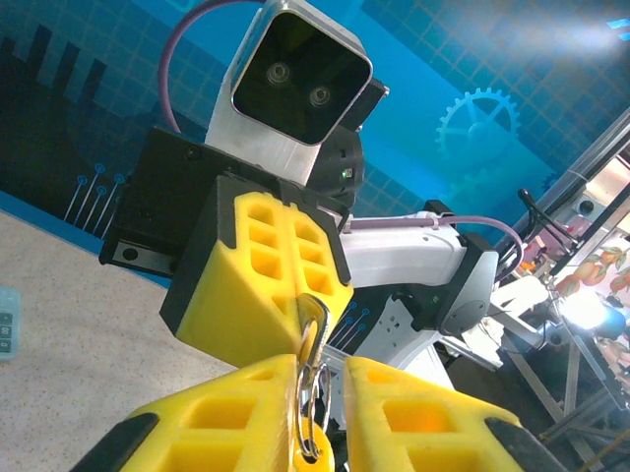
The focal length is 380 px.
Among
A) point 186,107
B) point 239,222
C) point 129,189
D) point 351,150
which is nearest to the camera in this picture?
point 239,222

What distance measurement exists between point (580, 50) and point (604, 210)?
0.274 meters

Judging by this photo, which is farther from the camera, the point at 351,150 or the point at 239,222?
the point at 351,150

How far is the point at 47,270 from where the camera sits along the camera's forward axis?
0.607 metres

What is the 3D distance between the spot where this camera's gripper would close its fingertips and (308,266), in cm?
4.1

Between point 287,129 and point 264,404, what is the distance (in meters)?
0.112

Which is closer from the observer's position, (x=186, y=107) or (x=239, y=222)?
(x=239, y=222)

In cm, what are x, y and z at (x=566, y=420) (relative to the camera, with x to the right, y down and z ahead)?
(193.2, 142.2, 291.1)

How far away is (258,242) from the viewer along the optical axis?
0.127 metres

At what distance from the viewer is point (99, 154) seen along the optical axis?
67.8 cm

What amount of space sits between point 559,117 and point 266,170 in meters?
0.721

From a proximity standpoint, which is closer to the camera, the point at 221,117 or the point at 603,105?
the point at 221,117

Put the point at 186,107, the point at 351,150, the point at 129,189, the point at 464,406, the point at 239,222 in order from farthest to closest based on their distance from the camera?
1. the point at 186,107
2. the point at 351,150
3. the point at 129,189
4. the point at 239,222
5. the point at 464,406

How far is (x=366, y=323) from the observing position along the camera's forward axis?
88.2 cm

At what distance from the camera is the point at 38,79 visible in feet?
2.026

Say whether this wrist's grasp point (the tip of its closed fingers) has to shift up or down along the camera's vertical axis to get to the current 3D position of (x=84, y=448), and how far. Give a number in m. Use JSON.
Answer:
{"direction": "down", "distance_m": 0.214}

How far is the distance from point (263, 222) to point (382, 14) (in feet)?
1.931

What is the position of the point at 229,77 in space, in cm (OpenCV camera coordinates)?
(-3.2, -6.0, 14.5)

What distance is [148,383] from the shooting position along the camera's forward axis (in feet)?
1.824

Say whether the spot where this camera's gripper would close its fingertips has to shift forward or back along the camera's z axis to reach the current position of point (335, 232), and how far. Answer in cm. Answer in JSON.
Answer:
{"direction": "forward", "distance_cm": 5.9}

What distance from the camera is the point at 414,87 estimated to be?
65.2 cm

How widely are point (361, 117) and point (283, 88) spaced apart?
4.2cm

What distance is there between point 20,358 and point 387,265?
47.5cm

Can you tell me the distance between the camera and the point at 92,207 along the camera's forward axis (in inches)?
28.40

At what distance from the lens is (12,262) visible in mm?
581

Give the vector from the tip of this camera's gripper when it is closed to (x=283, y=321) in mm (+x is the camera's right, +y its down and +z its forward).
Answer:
(-10, -11, 10)

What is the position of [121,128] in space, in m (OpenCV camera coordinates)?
(-0.335, -0.186, 0.659)
